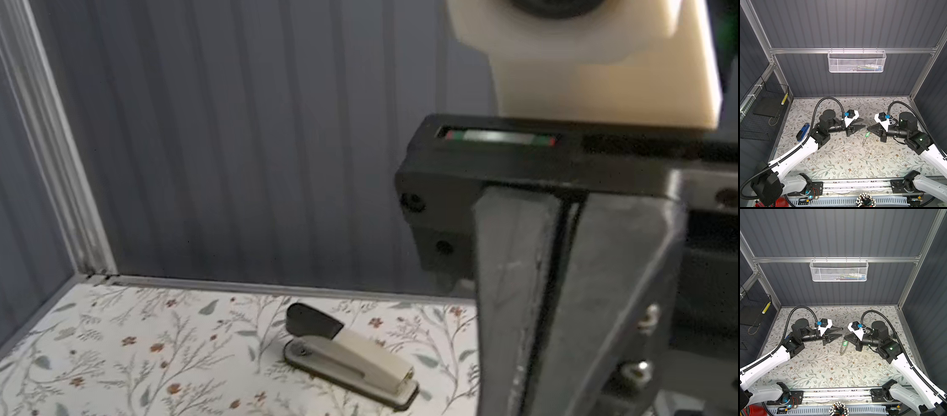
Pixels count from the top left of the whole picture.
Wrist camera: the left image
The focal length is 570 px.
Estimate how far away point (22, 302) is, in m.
0.740
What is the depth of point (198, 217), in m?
0.785
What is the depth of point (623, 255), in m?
0.121
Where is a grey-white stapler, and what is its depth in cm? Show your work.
Position in the image: (349, 361)
Endpoints: (285, 327), (417, 393)
Size in pixels = √((417 - 285)² + (393 - 327)²) = 148 px
Actual size ≈ 14.9 cm
Depth = focal length × actual size / size in pixels = 570 × 14.9 / 148 = 57.4 cm
